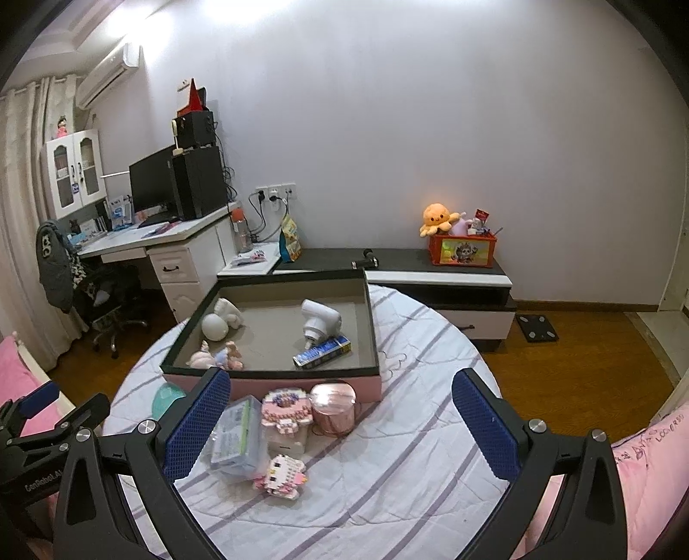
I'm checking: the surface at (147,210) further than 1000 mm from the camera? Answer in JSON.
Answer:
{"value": true}
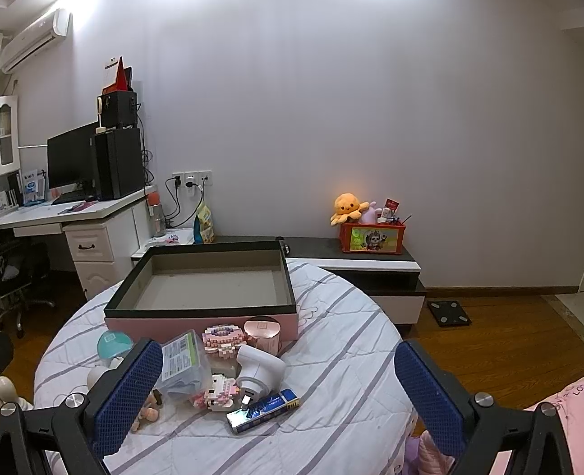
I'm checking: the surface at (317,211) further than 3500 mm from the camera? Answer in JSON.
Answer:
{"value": false}
